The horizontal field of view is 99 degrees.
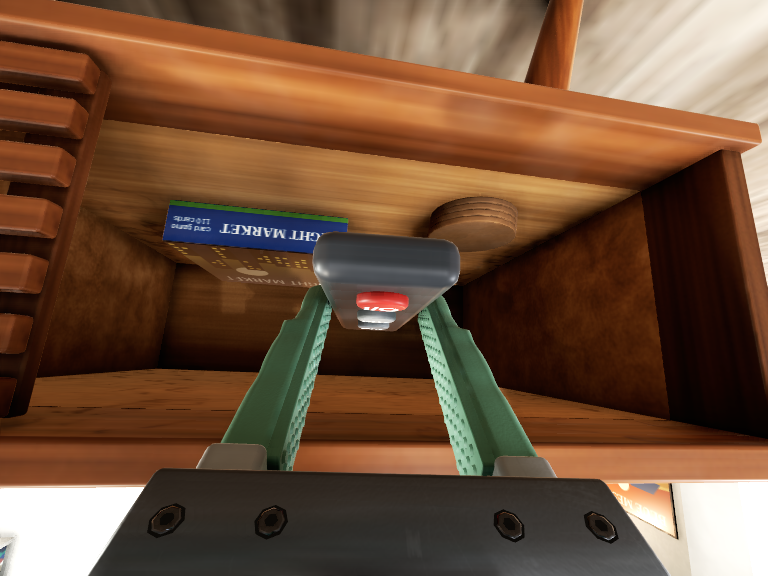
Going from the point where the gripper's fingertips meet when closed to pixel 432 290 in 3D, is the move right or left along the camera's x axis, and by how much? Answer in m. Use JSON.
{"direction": "right", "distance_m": 0.019}

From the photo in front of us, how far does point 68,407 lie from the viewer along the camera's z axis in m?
0.202

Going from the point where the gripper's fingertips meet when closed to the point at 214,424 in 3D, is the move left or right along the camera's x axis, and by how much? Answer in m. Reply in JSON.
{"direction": "left", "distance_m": 0.086}

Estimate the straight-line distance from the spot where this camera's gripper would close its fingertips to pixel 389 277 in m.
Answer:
0.075

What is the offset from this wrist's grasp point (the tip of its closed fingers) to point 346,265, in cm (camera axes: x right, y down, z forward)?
(-0.6, -1.4, -7.5)

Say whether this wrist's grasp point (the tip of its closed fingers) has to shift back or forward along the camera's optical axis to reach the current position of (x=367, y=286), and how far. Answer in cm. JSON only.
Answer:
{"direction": "back", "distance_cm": 6.9}

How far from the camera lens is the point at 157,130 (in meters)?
0.251

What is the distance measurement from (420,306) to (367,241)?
45 mm

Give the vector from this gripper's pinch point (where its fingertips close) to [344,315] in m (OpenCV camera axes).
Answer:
(-0.016, 0.006, -0.001)

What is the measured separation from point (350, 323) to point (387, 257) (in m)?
0.115

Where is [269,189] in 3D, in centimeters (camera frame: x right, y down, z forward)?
(-11.7, -10.1, 33.4)

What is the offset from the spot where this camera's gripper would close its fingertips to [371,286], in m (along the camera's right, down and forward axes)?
(0.000, -0.008, -0.069)

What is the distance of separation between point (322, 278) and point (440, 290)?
3.6 centimetres

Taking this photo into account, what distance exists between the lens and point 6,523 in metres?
1.648

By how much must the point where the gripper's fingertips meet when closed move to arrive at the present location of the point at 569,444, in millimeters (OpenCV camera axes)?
(101, 74, 2)

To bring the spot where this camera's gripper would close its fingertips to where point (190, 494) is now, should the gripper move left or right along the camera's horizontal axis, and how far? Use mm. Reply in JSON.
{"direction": "left", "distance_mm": 27}

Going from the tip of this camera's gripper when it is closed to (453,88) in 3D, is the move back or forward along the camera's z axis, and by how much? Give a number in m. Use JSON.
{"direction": "forward", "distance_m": 0.035}

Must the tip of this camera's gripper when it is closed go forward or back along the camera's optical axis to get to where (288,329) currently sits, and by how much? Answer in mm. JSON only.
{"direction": "back", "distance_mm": 47}

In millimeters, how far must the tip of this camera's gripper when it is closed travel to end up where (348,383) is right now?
332

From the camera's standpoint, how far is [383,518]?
51mm
